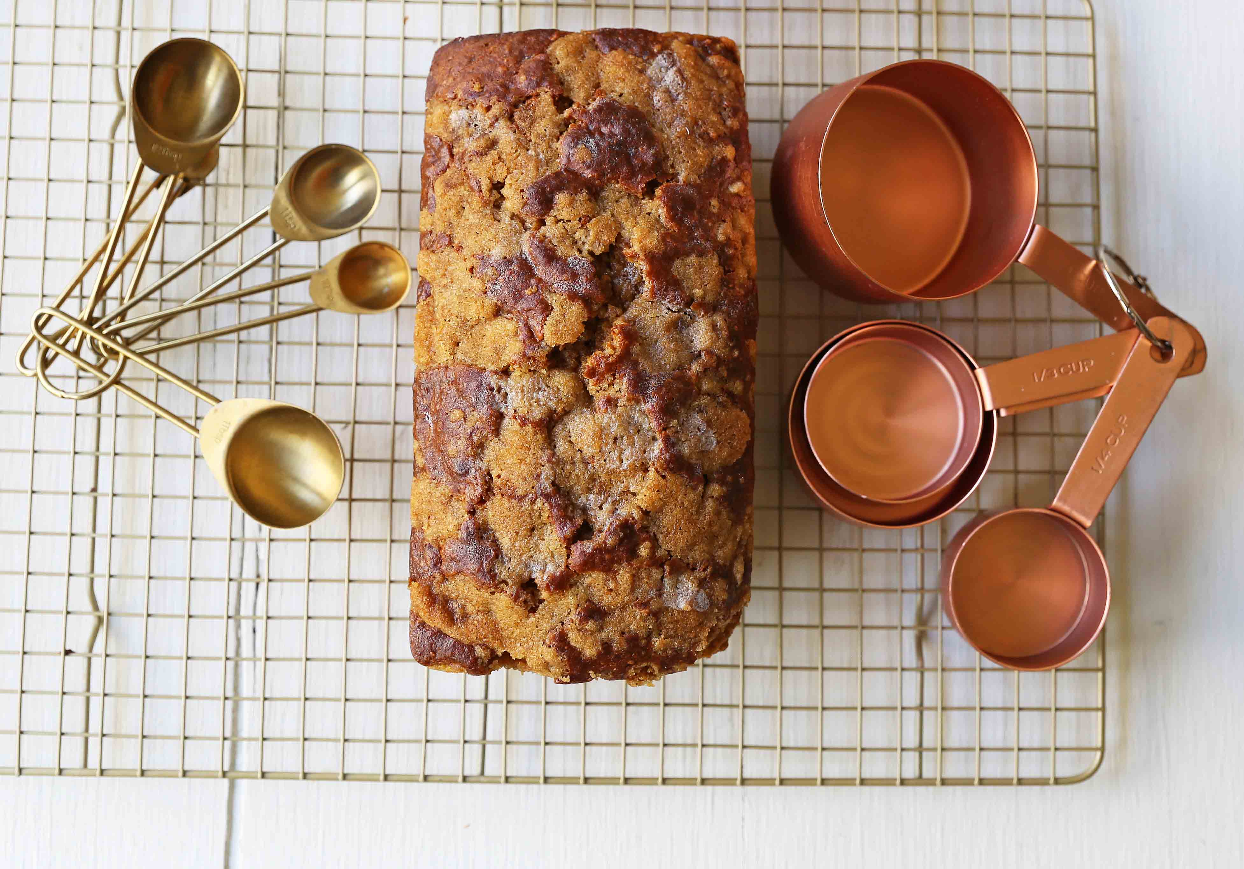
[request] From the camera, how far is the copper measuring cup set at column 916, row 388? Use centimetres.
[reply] About 37.0 centimeters.
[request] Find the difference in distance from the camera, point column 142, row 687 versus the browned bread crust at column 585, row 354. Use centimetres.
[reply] About 6.5 centimeters.
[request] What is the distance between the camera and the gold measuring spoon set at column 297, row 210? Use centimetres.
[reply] About 35.6 centimeters.
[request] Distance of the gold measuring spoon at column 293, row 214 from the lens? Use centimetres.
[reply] About 35.7 centimeters.
